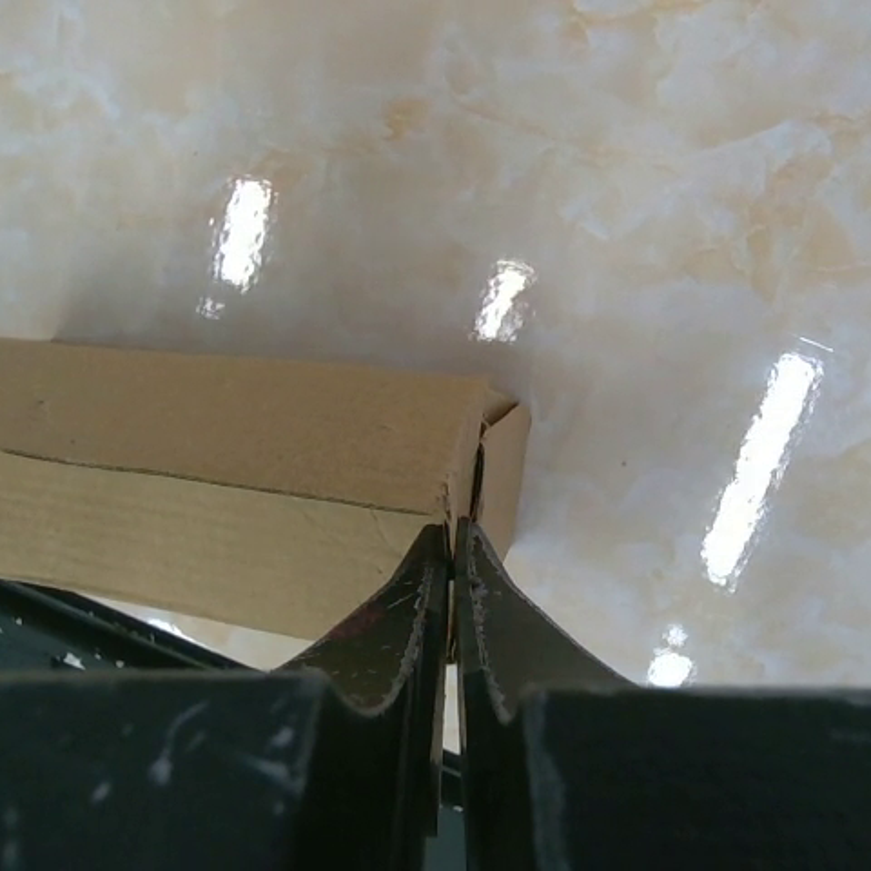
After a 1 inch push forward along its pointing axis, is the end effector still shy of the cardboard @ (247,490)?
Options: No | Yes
No
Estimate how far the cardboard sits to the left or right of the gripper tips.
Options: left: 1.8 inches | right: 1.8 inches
left: 1.8 inches
